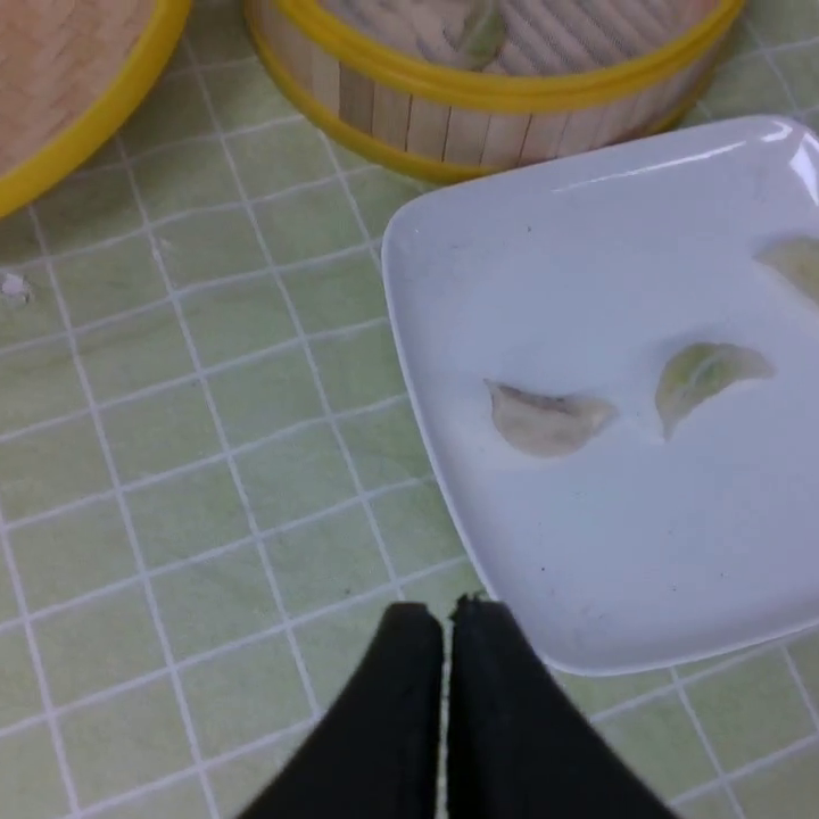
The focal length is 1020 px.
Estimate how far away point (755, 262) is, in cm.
48.7
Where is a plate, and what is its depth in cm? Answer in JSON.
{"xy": [668, 549], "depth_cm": 43.1}
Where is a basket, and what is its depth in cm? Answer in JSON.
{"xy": [597, 75], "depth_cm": 44.3}
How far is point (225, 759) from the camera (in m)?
0.394
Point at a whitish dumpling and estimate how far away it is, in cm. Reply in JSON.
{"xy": [815, 263], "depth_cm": 48.4}
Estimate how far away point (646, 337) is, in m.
0.468
